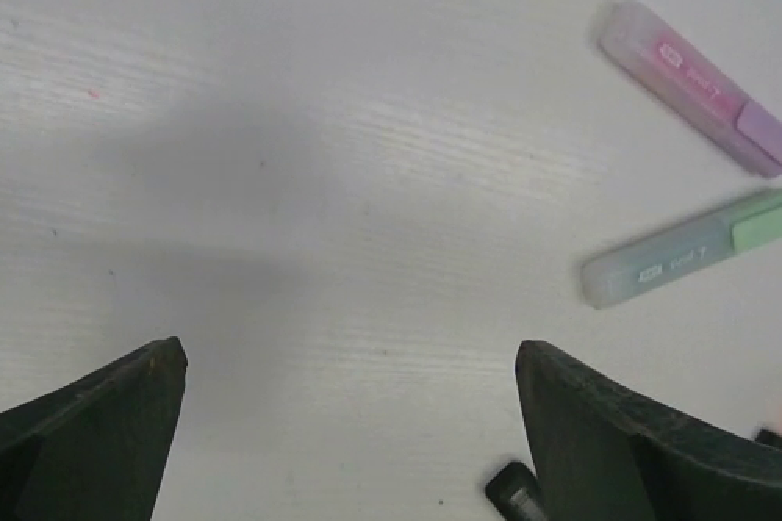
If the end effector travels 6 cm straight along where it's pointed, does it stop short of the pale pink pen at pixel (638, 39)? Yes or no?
yes

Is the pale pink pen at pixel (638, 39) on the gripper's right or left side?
Aligning the TCP with the pale pink pen at pixel (638, 39) requires a shift to the right.

